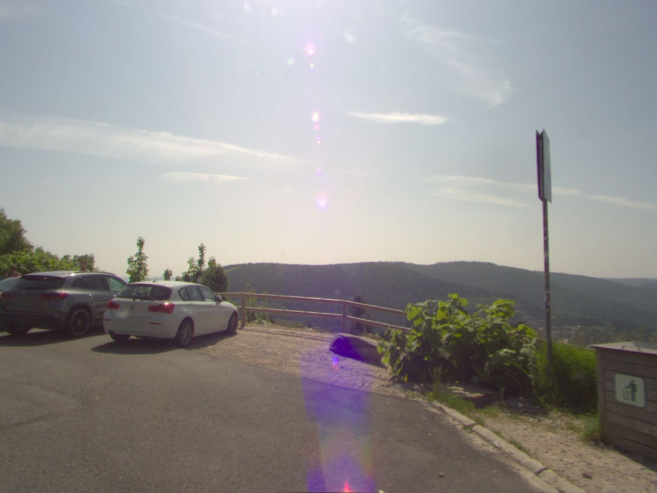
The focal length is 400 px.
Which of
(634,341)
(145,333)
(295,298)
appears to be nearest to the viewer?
(634,341)

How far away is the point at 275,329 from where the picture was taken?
12809 mm

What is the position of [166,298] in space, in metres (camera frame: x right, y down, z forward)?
(-3.56, 1.09, 8.76)

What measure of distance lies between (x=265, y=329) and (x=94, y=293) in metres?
4.88

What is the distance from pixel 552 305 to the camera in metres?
5.43

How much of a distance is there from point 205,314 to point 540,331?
7.42 m

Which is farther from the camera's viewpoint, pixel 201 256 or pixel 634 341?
pixel 201 256

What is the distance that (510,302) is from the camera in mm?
6697

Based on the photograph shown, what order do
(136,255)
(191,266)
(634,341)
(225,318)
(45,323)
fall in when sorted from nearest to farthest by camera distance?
1. (634,341)
2. (45,323)
3. (225,318)
4. (191,266)
5. (136,255)

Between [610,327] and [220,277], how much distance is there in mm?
17730

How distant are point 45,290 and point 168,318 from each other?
10.6 ft

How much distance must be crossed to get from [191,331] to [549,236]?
24.7ft

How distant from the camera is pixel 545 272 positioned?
17.8ft

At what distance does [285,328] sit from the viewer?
13.0 m

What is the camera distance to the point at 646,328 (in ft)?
17.6

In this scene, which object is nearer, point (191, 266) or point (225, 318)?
point (225, 318)

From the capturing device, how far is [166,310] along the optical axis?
8565 mm

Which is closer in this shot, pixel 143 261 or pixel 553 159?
pixel 553 159

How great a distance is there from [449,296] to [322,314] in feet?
20.3

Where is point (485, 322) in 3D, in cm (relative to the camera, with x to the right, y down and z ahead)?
(264, 122, 677)

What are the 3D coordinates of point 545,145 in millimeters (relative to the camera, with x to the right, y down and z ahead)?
(2934, -1311, 5507)

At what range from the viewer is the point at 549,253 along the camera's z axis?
5.50 m

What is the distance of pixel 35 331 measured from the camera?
10366 millimetres
